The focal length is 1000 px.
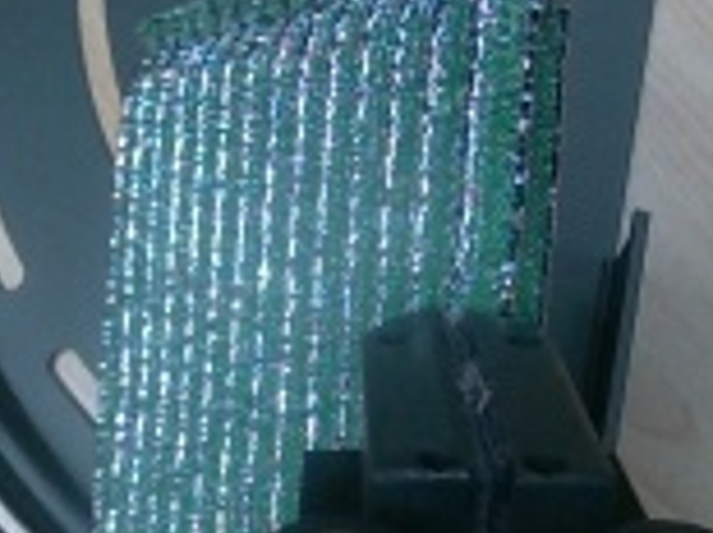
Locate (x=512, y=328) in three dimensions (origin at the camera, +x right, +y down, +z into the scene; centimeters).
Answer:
(1.8, 0.7, 11.4)

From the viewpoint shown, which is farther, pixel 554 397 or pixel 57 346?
pixel 57 346

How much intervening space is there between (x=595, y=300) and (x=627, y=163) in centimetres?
3.7

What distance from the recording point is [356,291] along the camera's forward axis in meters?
0.14

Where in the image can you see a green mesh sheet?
(342, 195)

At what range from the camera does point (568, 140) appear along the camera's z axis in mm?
252

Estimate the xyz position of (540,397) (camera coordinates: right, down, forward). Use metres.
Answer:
(0.017, 0.012, 0.091)

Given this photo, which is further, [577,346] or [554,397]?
[577,346]

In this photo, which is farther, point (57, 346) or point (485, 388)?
point (57, 346)

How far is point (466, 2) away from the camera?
13.0 centimetres

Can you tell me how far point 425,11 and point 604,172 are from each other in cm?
12.5

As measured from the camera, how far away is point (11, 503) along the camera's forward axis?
0.23 meters

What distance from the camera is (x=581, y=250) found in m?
0.24

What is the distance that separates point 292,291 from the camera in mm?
155

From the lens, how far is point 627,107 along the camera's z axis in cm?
25.3

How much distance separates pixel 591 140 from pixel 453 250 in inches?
5.32

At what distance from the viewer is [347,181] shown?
148 mm
